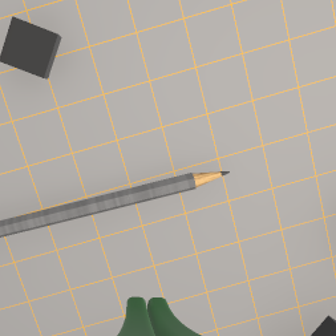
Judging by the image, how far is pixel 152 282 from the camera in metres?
0.201

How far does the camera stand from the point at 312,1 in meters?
0.186

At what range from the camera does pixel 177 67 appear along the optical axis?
7.19 inches

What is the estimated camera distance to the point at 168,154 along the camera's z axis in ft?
0.622

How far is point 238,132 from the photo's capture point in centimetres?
19.2

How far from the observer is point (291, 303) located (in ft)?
0.700
